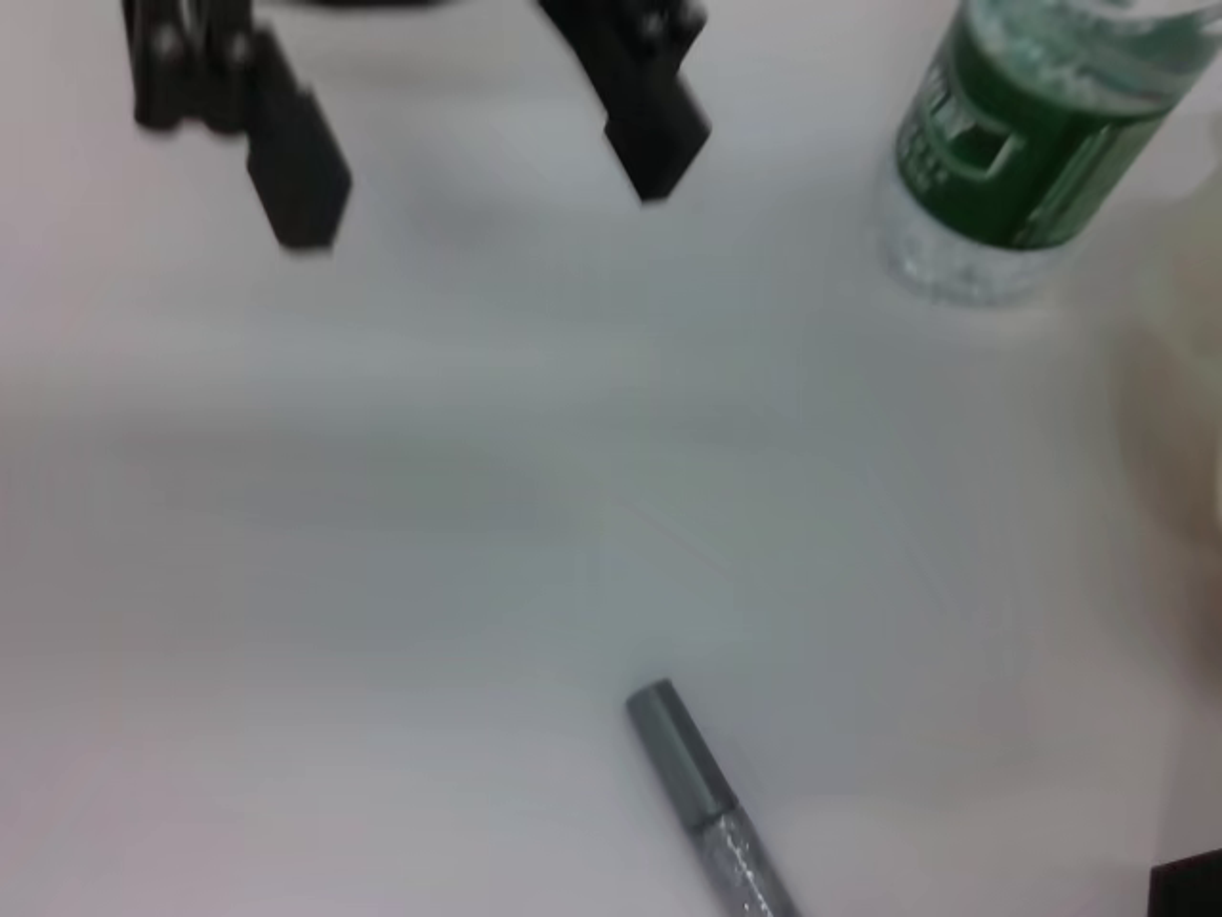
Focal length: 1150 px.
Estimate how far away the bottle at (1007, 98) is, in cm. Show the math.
Actual span ≈ 5.6 cm
Edges: (940, 46), (1115, 182)
Span in the image = √((1115 − 940)² + (182 − 46)²) = 222 px
Depth = focal length × actual span / span in the image = 1150 × 5.6 / 222 = 29.0 cm
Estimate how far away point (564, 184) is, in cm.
34.5
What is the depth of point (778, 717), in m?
0.278
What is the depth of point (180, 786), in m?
0.253
